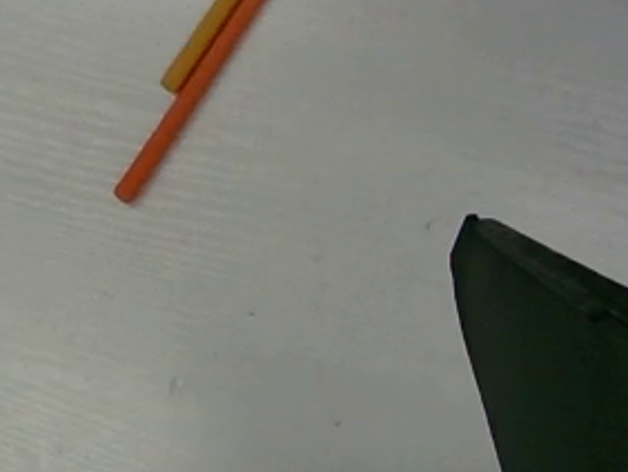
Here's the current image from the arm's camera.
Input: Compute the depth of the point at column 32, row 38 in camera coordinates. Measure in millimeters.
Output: 285 millimeters
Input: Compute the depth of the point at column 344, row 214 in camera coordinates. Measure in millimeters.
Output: 282 millimeters
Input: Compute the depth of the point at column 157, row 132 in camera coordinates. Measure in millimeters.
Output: 281 millimeters
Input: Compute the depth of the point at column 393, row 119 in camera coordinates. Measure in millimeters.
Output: 277 millimeters
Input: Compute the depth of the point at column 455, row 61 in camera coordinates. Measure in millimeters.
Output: 273 millimeters
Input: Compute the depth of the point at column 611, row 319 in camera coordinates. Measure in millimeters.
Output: 102 millimeters
